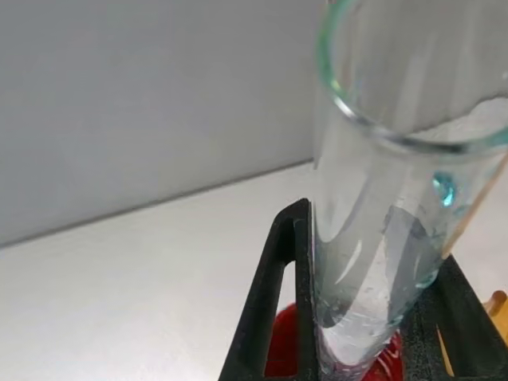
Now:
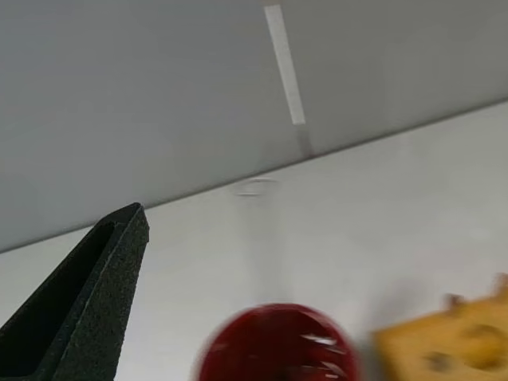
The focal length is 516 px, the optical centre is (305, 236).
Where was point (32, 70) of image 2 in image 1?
[92, 63]
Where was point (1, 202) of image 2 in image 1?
[53, 188]
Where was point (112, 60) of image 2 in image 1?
[168, 54]
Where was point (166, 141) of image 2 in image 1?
[213, 132]
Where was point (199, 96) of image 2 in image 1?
[248, 89]
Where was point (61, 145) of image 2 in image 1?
[114, 134]
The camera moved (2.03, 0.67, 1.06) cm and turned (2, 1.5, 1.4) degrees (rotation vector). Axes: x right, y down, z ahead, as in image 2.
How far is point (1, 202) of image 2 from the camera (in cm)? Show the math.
Match in image 1: (53, 188)
Lens distortion: small
Corrected for the turn = (53, 188) rotated by (-2, -1.5, -1.4) degrees = (36, 212)
Shift in x = 36 - 1 = 35 px
Pixels from centre = 36 - 305 = -269 px
Depth = (focal length * move right - pixels from centre * move ahead) / shift = (516 * 2.03 - (-269) * 1.06) / 35 = (1047.48 - (-285.14)) / 35 = 1332.62 / 35 = 38.1 cm
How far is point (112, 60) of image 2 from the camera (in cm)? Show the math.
Match in image 1: (168, 54)
Lens distortion: small
Corrected for the turn = (168, 54) rotated by (-2, -1.5, -1.4) degrees = (151, 76)
Shift in x = 151 - 112 = 39 px
Pixels from centre = 151 - 305 = -154 px
Depth = (focal length * move right - pixels from centre * move ahead) / shift = (516 * 2.03 - (-154) * 1.06) / 39 = (1047.48 - (-163.24)) / 39 = 1210.72 / 39 = 31.0 cm
